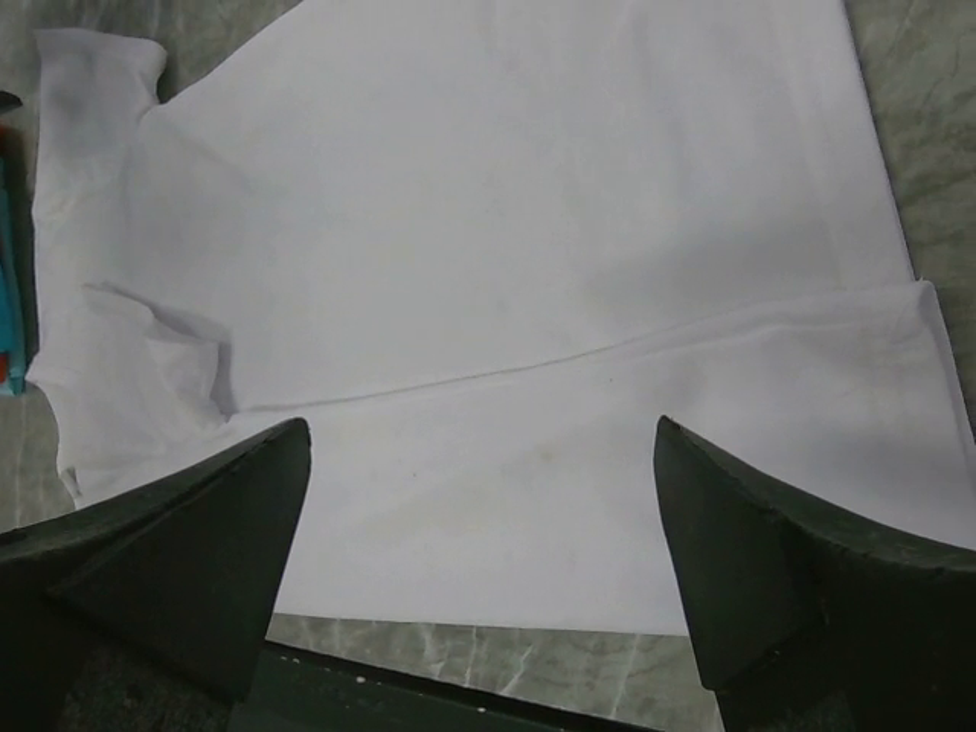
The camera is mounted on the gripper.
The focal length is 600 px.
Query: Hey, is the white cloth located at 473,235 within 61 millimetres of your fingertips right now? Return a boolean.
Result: False
